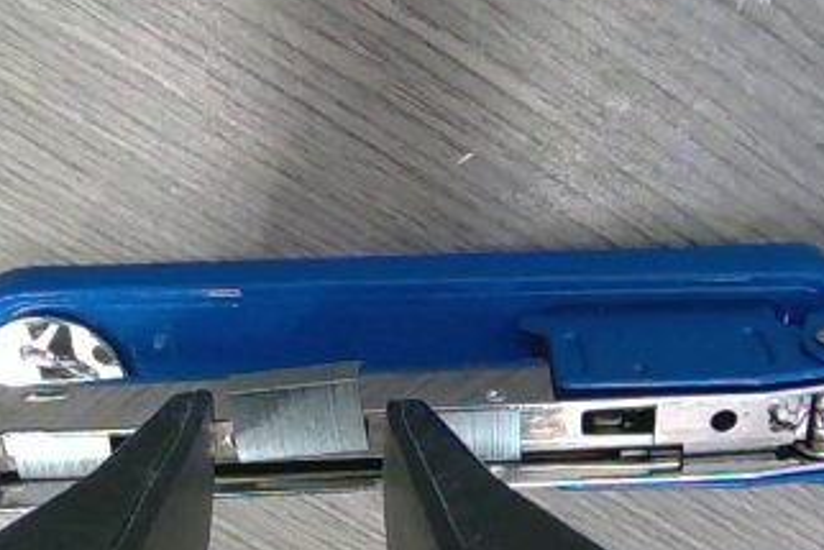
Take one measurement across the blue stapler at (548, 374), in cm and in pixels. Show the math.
True span ≈ 3.7 cm
Opposite edges: (545, 255), (552, 485)
Span in pixels = √((552 - 545)² + (485 - 255)²) = 230 px
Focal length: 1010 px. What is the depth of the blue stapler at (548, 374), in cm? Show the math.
Distance = focal length · true span / span in pixels = 1010 · 3.7 / 230 = 16.2 cm
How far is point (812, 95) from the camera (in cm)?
15.3
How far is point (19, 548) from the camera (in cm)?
8.8
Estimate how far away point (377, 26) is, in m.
0.15
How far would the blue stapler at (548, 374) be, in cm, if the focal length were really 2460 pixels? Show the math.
Distance = focal length · true span / span in pixels = 2460 · 3.7 / 230 = 39.6 cm
